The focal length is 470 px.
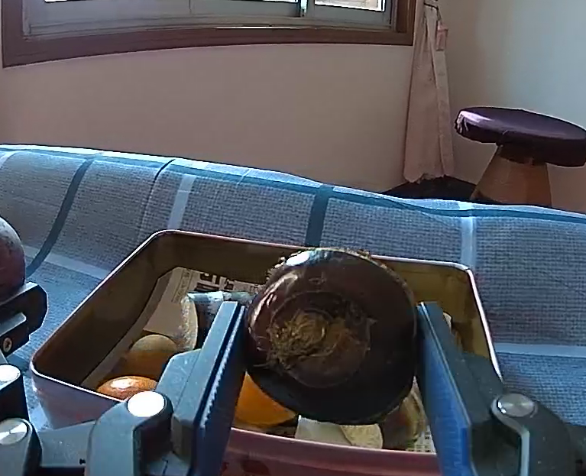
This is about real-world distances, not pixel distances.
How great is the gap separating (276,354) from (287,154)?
173.4 centimetres

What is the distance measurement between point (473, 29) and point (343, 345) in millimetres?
2552

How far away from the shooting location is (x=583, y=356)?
253 millimetres

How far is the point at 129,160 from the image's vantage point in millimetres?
381

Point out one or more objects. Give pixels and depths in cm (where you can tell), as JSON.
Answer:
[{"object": "tin", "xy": [458, 317]}, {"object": "dark brown round fruit", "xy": [332, 348], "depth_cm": 10.4}]

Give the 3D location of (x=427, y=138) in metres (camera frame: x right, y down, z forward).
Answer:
(0.691, -0.506, 2.307)

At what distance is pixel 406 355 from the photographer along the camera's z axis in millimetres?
107

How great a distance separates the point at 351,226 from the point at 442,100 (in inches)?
84.57

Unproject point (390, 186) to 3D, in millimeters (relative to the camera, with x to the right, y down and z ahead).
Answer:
(506, -265, 2408)

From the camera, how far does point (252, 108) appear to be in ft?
5.267

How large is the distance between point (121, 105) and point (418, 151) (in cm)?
157.9

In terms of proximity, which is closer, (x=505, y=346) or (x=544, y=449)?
(x=544, y=449)

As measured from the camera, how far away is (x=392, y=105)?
2194mm

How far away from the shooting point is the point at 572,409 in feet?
0.710

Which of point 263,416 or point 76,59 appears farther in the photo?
point 76,59

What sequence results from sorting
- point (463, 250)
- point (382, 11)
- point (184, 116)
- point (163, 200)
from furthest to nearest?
point (382, 11) > point (184, 116) > point (163, 200) > point (463, 250)

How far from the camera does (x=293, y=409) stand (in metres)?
0.109

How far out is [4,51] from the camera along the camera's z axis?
37.20 inches
